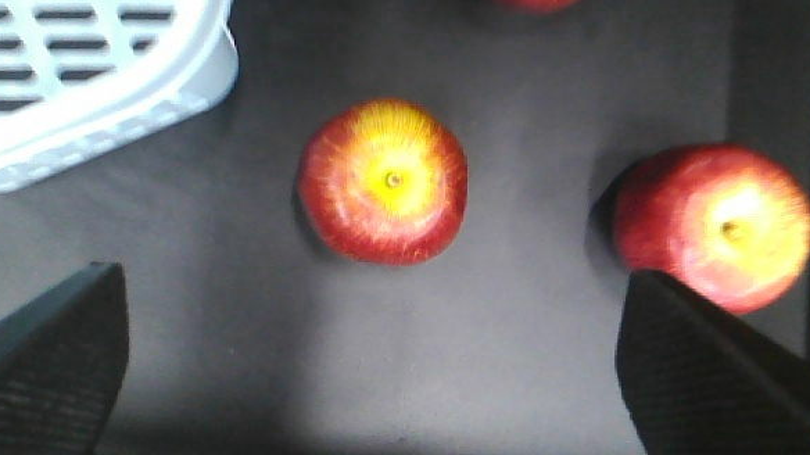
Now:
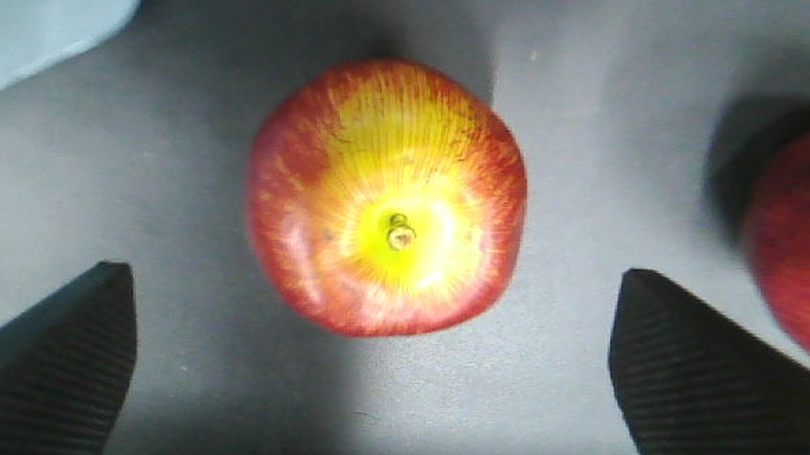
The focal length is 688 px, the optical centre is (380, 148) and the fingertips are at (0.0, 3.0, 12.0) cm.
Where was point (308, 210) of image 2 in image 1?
[342, 160]
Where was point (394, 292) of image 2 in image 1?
[390, 213]
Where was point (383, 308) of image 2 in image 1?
[383, 223]
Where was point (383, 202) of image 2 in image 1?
[384, 159]
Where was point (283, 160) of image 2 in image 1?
[328, 137]
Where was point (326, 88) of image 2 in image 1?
[351, 106]
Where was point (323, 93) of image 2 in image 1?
[350, 108]
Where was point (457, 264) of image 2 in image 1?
[426, 195]
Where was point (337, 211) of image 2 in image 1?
[359, 161]
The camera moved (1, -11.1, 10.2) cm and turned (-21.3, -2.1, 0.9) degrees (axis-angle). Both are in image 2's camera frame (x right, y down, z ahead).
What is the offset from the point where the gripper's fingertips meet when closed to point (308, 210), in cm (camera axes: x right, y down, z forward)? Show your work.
Same point in image 1: (342, 160)
Lens distortion: small
Corrected for the turn = (342, 160) rotated by (21.3, 2.1, -0.9) degrees = (364, -106)
Disparity in y = -106 - 210 = -316 px
Pixels from centre = -106 - 148 = -254 px
Depth = (focal length * move down - pixels from centre * move ahead) / disparity = (688 * (-11.1) - (-254) * 10.2) / (-316) = (-7636.8 - (-2590.8)) / (-316) = -5046 / (-316) = 16.0 cm
Right of the camera = (x - centre x) * depth / focal length = (308 - 380) * 16.0 / 688 = -1.7 cm
Down from the camera = (y - centre y) * depth / focal length = (210 - 148) * 16.0 / 688 = 1.4 cm
Offset = (right, down, depth) - fingertips = (-1.7, 1.4, 16.0) - (0.0, 3.0, 12.0) = (-1.7, -1.6, 4.0) cm
Between the fingers? no
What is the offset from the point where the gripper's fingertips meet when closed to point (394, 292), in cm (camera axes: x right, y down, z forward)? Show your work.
Same point in image 1: (390, 213)
Lens distortion: small
Corrected for the turn = (390, 213) rotated by (21.3, 2.1, -0.9) degrees = (415, -49)
Disparity in y = -49 - 292 = -341 px
Pixels from centre = -49 - 148 = -197 px
Depth = (focal length * move down - pixels from centre * move ahead) / disparity = (688 * (-11.1) - (-197) * 10.2) / (-341) = (-7636.8 - (-2009.4)) / (-341) = -5627.4 / (-341) = 16.5 cm
Right of the camera = (x - centre x) * depth / focal length = (394 - 380) * 16.5 / 688 = 0.3 cm
Down from the camera = (y - centre y) * depth / focal length = (292 - 148) * 16.5 / 688 = 3.5 cm
Offset = (right, down, depth) - fingertips = (0.3, 3.5, 16.5) - (0.0, 3.0, 12.0) = (0.3, 0.5, 4.5) cm
Between the fingers? no
